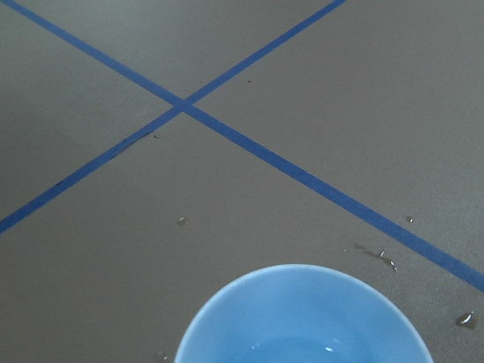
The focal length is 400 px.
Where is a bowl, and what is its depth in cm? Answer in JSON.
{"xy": [295, 342], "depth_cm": 17.4}
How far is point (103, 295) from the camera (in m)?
0.227
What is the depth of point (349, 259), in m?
0.231
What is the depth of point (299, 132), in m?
0.296
